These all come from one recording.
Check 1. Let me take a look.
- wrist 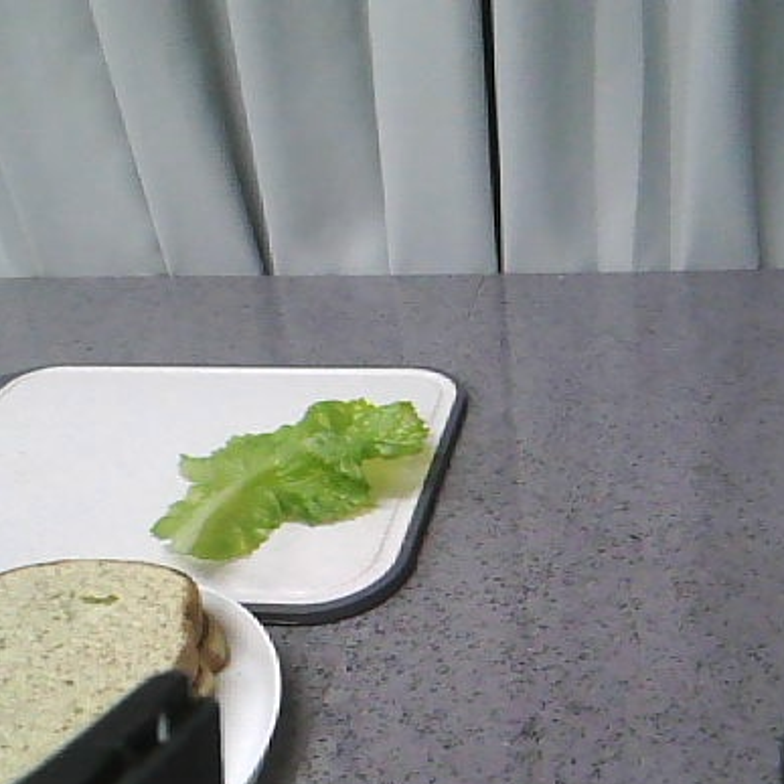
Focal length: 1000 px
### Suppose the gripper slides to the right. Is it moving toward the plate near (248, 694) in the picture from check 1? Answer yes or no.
No

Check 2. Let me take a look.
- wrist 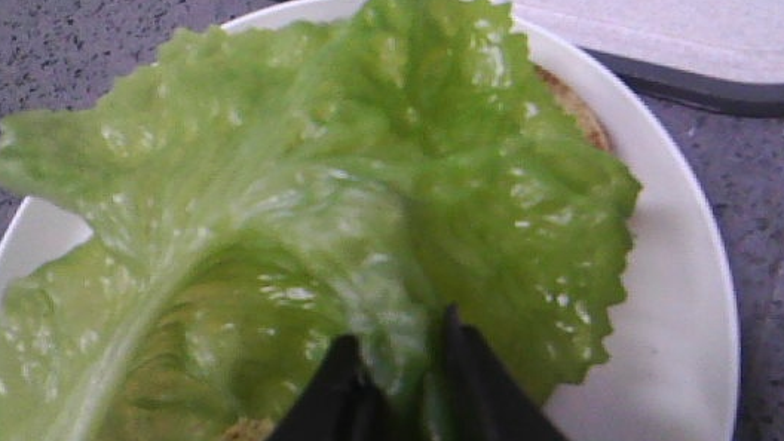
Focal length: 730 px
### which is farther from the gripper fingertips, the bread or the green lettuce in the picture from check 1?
The green lettuce

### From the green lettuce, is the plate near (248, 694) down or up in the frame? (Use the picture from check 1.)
Down

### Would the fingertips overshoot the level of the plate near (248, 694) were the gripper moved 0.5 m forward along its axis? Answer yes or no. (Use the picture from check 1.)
Yes

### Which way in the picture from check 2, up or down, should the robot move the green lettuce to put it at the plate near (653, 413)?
Down

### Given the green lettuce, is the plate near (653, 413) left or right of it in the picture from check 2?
Right

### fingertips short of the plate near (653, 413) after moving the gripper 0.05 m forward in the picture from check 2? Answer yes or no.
No

